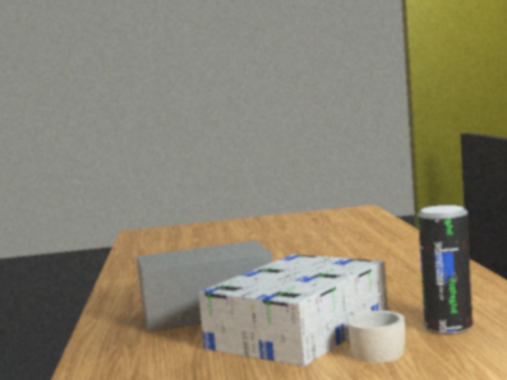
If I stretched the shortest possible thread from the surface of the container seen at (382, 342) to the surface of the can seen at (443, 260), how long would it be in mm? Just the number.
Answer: 49
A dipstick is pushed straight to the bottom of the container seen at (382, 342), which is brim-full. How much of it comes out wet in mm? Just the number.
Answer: 28
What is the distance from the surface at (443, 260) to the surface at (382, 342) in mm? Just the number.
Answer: 117
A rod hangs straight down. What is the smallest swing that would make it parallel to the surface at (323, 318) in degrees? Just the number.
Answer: 0
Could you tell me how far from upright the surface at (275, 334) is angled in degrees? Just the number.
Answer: 0
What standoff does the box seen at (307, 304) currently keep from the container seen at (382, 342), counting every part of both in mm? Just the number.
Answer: 23
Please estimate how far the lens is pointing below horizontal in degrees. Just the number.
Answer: 8
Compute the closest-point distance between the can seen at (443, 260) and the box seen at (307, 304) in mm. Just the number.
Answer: 60
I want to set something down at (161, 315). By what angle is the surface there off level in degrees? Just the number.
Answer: 90
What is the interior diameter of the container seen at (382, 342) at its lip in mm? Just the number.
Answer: 48
